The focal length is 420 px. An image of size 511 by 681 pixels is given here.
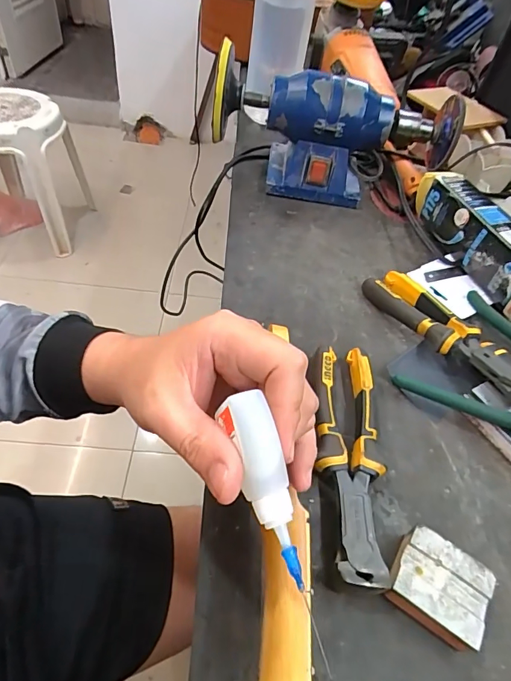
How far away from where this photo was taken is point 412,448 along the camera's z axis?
37.6 centimetres

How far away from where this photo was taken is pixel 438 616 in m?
0.272

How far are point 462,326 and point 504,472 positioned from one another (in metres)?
0.145

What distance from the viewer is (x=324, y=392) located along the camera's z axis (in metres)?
0.375

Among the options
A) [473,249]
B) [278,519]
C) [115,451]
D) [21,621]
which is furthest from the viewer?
[115,451]

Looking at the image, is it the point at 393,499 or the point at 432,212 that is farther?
the point at 432,212

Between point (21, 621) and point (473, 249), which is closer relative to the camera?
point (21, 621)

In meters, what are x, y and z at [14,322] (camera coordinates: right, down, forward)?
(-0.187, -0.014, 0.327)

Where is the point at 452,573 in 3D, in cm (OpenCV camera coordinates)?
(13.5, 16.0, 29.0)

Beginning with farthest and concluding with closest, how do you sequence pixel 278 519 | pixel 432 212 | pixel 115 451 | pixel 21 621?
1. pixel 115 451
2. pixel 432 212
3. pixel 21 621
4. pixel 278 519

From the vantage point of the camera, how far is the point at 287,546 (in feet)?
0.636

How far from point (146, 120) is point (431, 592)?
100.59 inches

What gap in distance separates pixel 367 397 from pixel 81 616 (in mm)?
334

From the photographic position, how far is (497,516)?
0.344 m

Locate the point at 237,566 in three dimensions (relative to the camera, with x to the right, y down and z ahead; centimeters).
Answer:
(-1.3, 16.3, 30.5)

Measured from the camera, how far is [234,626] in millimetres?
279

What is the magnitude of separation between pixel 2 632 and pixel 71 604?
56 mm

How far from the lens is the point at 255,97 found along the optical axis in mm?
569

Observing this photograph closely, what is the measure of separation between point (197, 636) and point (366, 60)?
0.838 meters

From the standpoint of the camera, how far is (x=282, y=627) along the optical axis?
226 mm

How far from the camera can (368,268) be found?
0.534m

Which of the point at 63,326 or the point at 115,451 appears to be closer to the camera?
the point at 63,326

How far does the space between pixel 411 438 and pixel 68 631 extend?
0.360m
